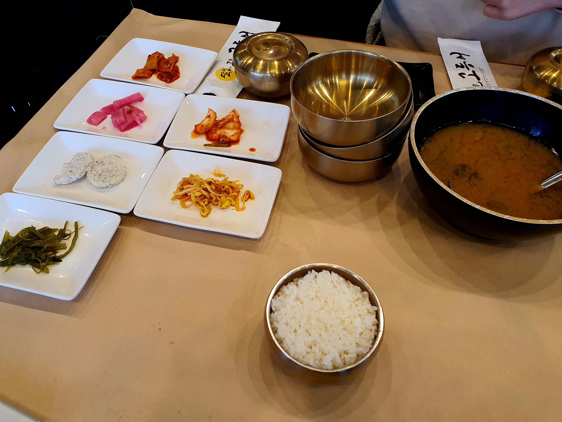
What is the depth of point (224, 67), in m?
0.71
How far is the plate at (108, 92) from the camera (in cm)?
61.6
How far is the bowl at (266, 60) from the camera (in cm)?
65.8
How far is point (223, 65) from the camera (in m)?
0.71
